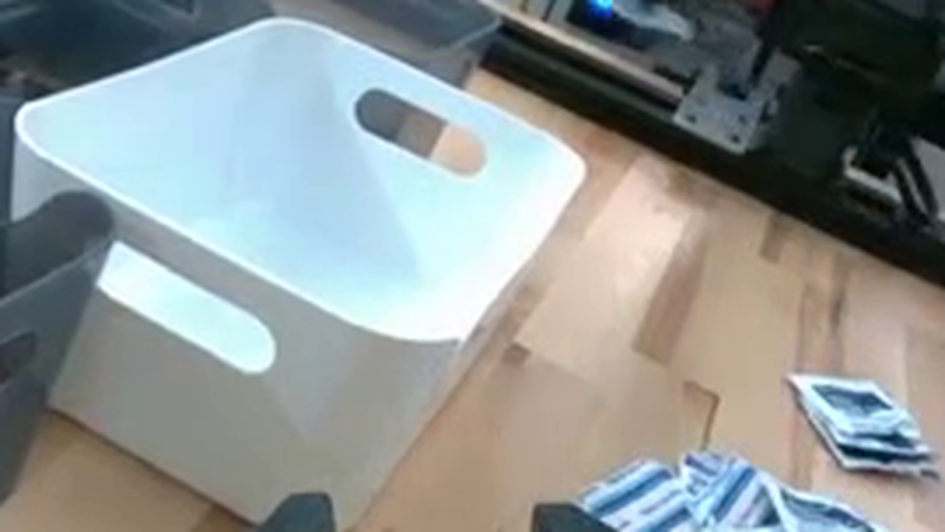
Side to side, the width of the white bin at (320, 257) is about 14.1 centimeters.
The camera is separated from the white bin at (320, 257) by 47.8 centimeters.
